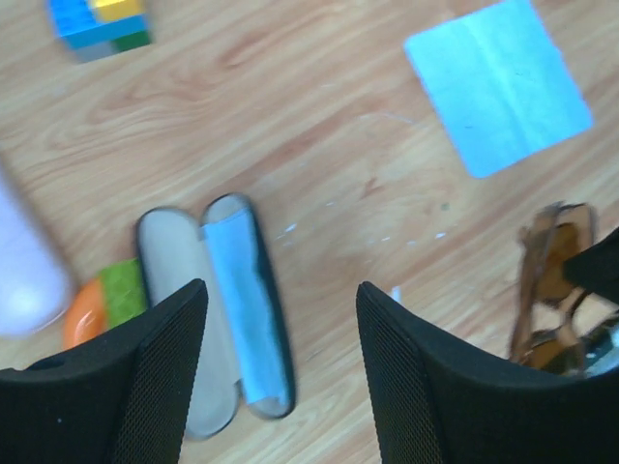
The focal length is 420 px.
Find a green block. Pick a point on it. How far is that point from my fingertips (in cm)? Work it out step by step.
Where the fingertips would meet: pixel (279, 288), depth: about 14.9 cm
Green block: pixel (138, 39), depth: about 34.0 cm
Ahead = object depth - fingertip depth = 34.0 - 14.9 = 19.1 cm
Right of the fingertips: about -11.6 cm
Down from the fingertips: about -18.0 cm
Straight-line distance = sqrt(ahead^2 + right^2 + down^2) = sqrt(19.1^2 + (-11.6)^2 + (-18.0)^2) = 28.7 cm
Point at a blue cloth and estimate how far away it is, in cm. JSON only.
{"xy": [486, 58], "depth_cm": 37.6}
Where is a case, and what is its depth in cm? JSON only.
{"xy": [209, 248], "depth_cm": 31.7}
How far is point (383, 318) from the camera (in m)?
0.111
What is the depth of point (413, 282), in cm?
34.2
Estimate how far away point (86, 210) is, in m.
0.328
